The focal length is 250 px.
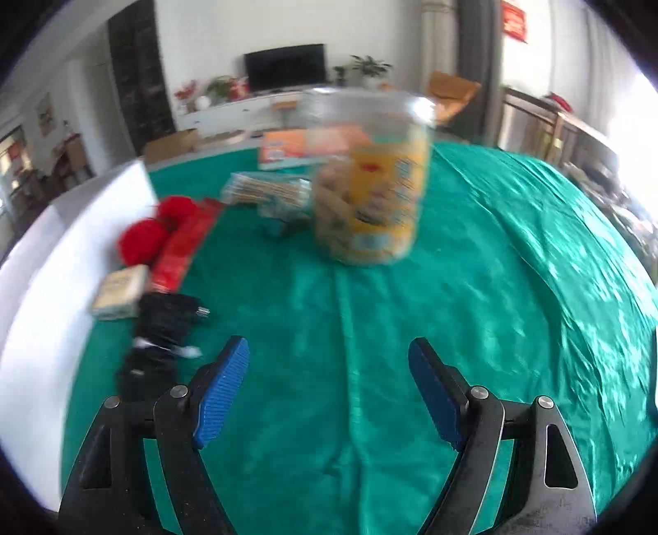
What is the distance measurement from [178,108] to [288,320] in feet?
10.89

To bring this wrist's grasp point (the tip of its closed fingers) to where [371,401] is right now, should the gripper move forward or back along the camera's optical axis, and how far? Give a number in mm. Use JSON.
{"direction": "forward", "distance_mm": 23}

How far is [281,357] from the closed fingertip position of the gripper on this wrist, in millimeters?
65

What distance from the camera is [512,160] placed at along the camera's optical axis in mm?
451

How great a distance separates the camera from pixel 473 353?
16.6cm

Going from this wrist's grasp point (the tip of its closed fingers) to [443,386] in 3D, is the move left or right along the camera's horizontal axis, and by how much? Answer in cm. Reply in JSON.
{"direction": "right", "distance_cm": 3.9}

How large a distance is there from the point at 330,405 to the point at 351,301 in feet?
0.29

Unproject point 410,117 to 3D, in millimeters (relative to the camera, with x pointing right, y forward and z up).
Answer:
(59, 144, 107)

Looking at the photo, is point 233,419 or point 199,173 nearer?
point 233,419

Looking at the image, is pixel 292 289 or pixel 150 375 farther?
pixel 292 289

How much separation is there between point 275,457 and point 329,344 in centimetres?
9.2

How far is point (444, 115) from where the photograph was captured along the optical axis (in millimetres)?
1544

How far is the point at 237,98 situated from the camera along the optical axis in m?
2.24

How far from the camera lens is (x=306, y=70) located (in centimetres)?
210.6

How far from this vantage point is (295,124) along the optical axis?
2.43 metres

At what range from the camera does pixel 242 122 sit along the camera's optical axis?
7.780 ft

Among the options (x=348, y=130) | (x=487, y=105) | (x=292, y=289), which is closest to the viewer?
(x=348, y=130)

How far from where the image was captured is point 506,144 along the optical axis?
1762 millimetres

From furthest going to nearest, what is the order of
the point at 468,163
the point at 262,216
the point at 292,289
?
1. the point at 468,163
2. the point at 262,216
3. the point at 292,289

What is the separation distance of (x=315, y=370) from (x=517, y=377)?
0.16m

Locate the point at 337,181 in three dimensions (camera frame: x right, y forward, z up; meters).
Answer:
(0.010, 0.194, 0.072)

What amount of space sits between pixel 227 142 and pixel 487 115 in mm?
2673

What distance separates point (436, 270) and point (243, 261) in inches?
7.62

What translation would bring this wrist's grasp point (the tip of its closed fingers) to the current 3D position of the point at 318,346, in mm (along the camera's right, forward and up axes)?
(-6, 55, -19)

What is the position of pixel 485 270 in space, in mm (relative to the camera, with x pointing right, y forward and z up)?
(164, 223, 2)

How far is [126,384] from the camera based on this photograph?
5.16 inches

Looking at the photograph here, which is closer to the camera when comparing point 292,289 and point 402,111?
point 402,111
